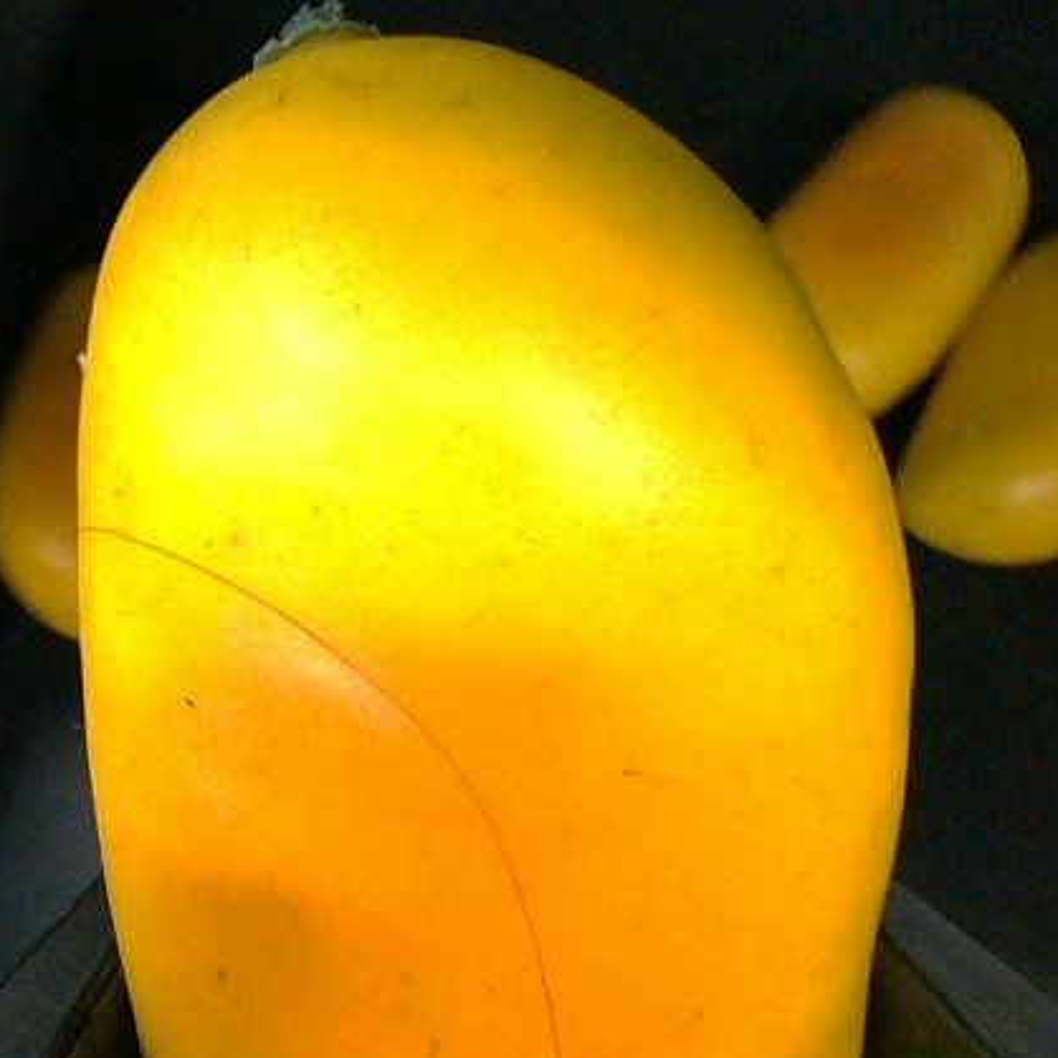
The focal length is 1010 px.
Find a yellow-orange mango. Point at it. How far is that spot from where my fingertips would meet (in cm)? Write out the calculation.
Where the fingertips would meet: pixel (459, 846), depth ≈ 10.0 cm
Yellow-orange mango: pixel (482, 634), depth ≈ 6.1 cm
Forward = object depth - fingertip depth = 6.1 - 10.0 = -3.9 cm
Right of the fingertips ≈ -0.2 cm
Down from the fingertips ≈ -2.2 cm
Straight-line distance = sqrt(forward^2 + right^2 + down^2) = sqrt((-3.9)^2 + (-0.2)^2 + (-2.2)^2) = 4.5 cm
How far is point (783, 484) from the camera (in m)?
0.061
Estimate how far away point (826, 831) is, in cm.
6.5
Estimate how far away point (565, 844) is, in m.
0.062
